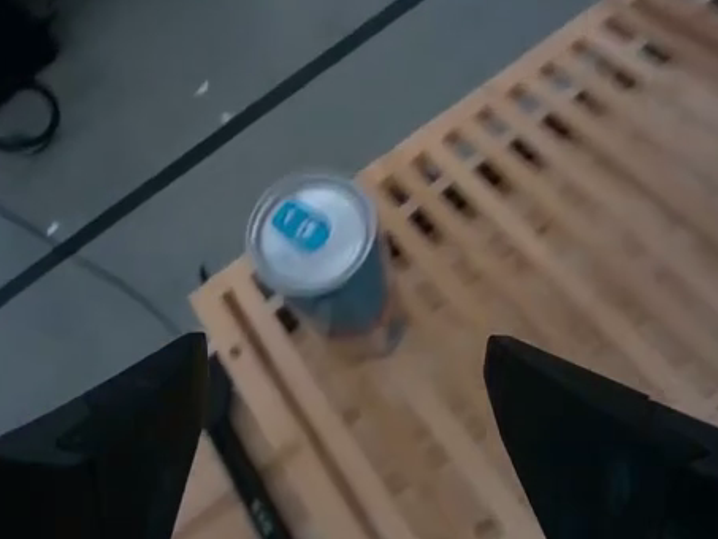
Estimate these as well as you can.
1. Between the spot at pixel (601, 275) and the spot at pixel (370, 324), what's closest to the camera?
the spot at pixel (370, 324)
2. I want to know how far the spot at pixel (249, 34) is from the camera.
around 1.86 meters
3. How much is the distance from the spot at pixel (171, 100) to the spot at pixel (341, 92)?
around 0.63 meters
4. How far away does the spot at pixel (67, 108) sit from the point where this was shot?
around 1.88 meters
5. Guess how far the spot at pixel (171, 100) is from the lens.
around 1.80 meters
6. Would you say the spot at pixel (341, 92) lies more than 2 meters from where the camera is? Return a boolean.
false
